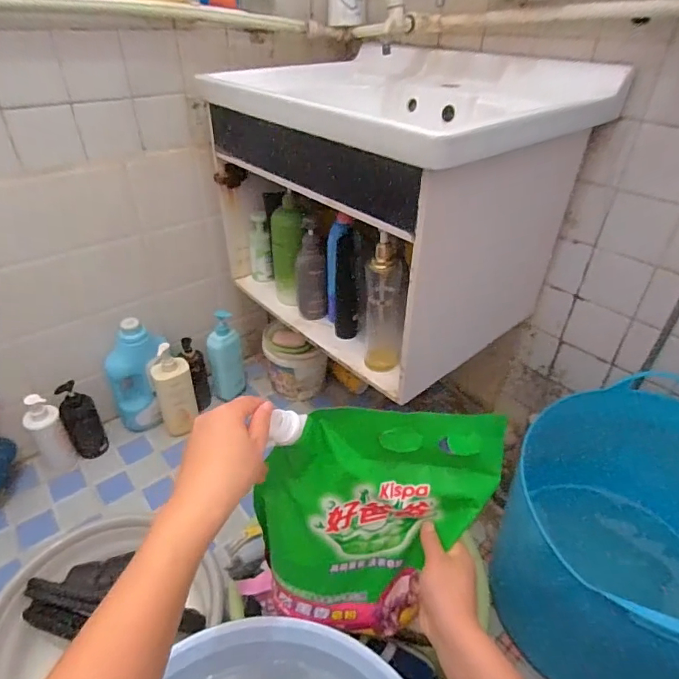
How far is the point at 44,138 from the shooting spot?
839mm

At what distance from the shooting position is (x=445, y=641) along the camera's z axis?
1.308 feet

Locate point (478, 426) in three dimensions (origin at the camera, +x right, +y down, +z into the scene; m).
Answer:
(0.145, 0.090, 0.467)

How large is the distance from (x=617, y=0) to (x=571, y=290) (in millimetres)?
492

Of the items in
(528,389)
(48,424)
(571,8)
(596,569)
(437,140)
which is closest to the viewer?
(437,140)

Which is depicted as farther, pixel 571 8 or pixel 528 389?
pixel 528 389

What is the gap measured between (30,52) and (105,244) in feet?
1.183

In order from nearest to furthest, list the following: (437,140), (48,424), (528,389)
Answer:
(437,140), (48,424), (528,389)

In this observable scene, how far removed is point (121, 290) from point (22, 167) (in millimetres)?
310

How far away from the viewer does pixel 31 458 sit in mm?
1029

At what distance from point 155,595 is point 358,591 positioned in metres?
0.314

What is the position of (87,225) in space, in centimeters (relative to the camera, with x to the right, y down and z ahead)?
(-53.4, -24.2, 95.6)

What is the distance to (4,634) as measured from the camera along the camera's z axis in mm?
682

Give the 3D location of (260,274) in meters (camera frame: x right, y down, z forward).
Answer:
(-0.193, -0.158, 1.100)

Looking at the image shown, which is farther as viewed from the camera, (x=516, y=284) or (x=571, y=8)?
(x=516, y=284)

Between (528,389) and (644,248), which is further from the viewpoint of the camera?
(528,389)

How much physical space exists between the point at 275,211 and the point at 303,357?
40.0 cm

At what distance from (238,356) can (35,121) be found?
64.4 centimetres

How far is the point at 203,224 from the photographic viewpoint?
1.118 meters

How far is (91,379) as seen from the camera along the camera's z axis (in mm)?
1092

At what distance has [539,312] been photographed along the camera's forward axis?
102.0 centimetres

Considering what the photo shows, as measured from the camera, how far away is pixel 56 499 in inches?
39.32

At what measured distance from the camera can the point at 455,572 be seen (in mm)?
445
